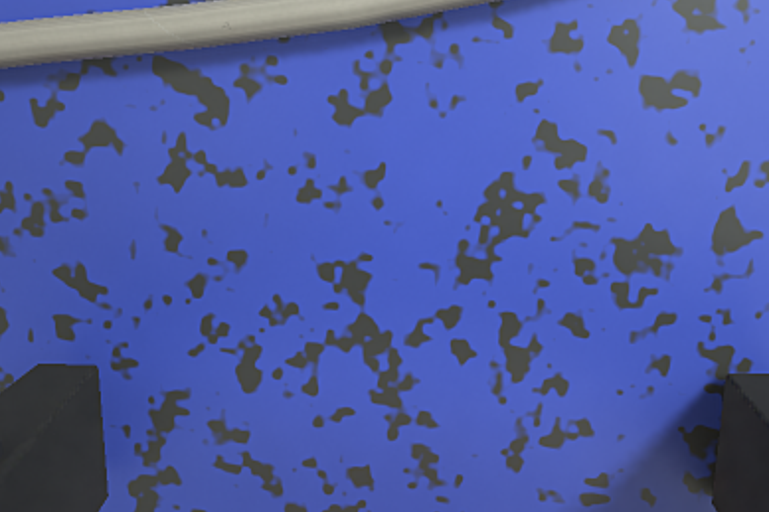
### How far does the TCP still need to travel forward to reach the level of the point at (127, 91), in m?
approximately 0.005m

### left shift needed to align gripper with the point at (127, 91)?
yes

